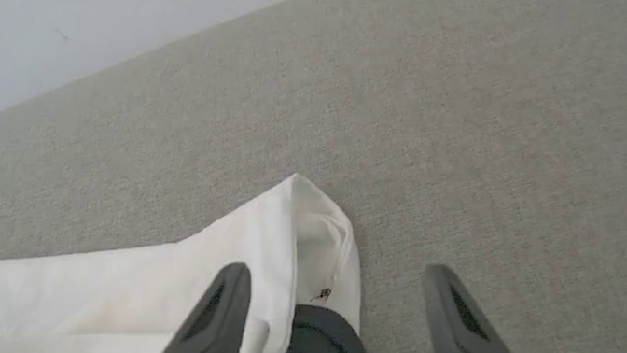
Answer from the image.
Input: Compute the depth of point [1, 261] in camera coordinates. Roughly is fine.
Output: 11 in
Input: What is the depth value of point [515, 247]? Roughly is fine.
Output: 8 in
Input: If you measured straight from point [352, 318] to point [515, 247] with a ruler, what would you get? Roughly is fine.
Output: 3 in
